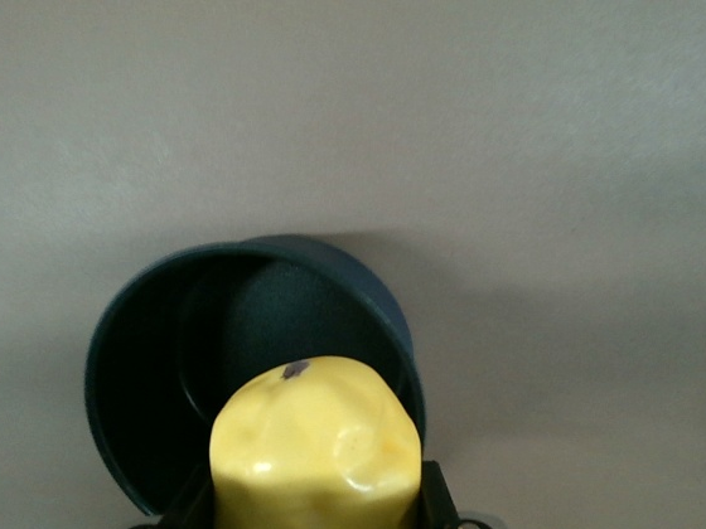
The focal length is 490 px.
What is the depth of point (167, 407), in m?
0.31
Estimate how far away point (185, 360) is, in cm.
32.3
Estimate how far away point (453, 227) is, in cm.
28.3
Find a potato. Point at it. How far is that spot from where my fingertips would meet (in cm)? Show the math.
Where the fingertips would meet: at (317, 481), depth ≈ 16.4 cm
Potato: at (318, 486), depth ≈ 12.9 cm
Forward = object depth - fingertip depth = 12.9 - 16.4 = -3.5 cm
Right of the fingertips ≈ 0.2 cm
Down from the fingertips ≈ -1.1 cm
Straight-line distance = √(forward² + right² + down²) = √((-3.5)² + 0.2² + (-1.1)²) = 3.7 cm
